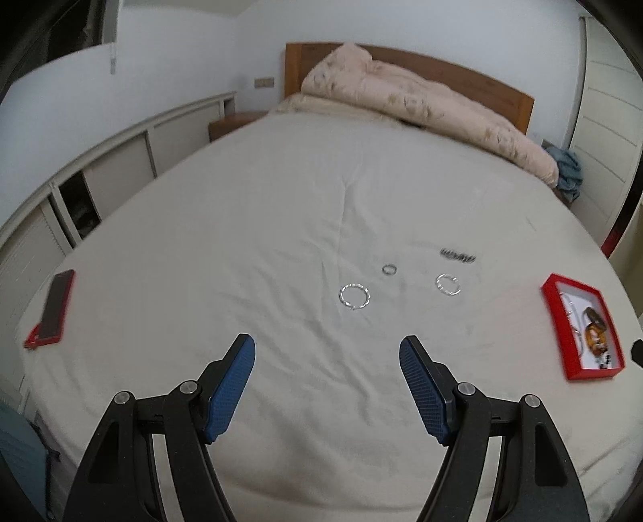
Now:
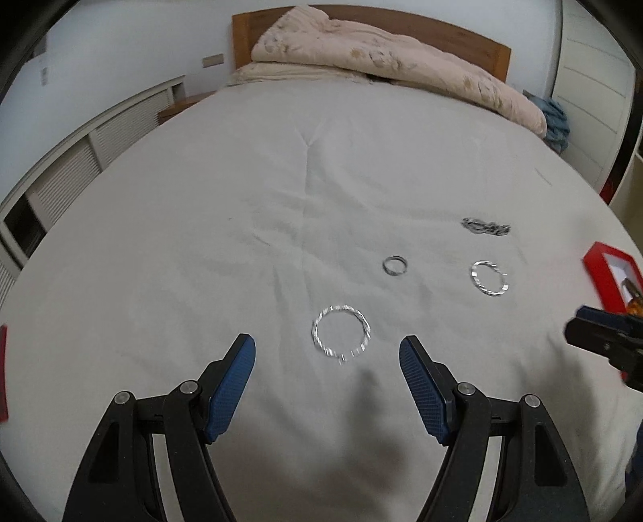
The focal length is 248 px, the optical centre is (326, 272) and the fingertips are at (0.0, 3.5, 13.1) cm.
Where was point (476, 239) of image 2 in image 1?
[446, 262]
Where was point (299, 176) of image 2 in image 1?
[337, 210]
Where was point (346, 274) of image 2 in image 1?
[360, 271]
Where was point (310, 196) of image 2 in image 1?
[344, 225]
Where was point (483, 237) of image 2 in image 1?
[452, 262]
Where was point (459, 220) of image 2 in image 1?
[438, 250]
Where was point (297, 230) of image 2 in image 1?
[335, 243]
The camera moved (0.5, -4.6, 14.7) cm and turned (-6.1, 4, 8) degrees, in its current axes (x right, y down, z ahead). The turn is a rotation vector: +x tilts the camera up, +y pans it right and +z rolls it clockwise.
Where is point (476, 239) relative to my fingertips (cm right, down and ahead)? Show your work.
In image 1: (446, 262)
Lens distortion: too large to triangulate
Depth by eye ≈ 22.7 cm
Right of the camera ≈ 15.9 cm
Down from the camera ≈ -3.5 cm
Offset = (right, down, depth) − fingertips = (15.9, -3.5, 22.7) − (0.0, 3.5, 13.1) = (15.9, -7.0, 9.6) cm
Between the fingers? no
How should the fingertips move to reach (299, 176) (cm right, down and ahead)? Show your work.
In image 1: (337, 210)
Lens distortion: too large to triangulate
Depth by eye ≈ 28.9 cm
Right of the camera ≈ -3.4 cm
Down from the camera ≈ -11.8 cm
Offset = (right, down, depth) − fingertips = (-3.4, -11.8, 28.9) − (0.0, 3.5, 13.1) = (-3.4, -15.3, 15.8) cm
Between the fingers? no
